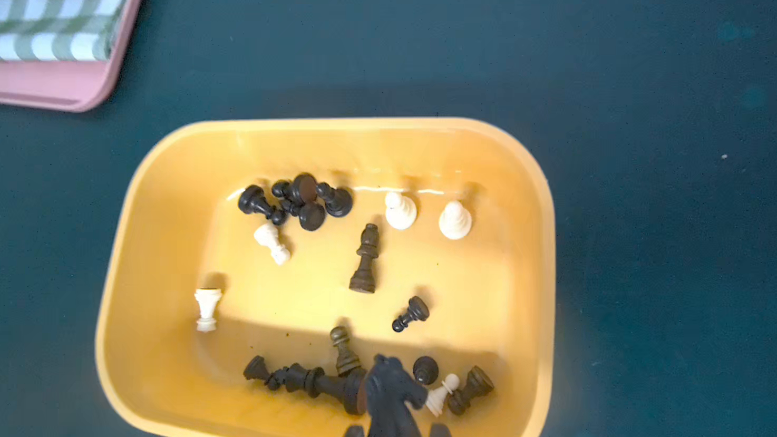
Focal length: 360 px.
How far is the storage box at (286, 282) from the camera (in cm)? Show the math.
Actual size ~ 24.7 cm
Edge pixels: (109, 263), (554, 313)
Size in pixels = sqrt((554 - 109)**2 + (313 - 263)**2) = 448 px
Distance = focal length * actual size / size in pixels = 360 * 24.7 / 448 = 19.8 cm
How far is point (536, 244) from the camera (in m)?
0.172
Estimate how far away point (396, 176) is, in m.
0.239
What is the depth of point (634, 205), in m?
0.223
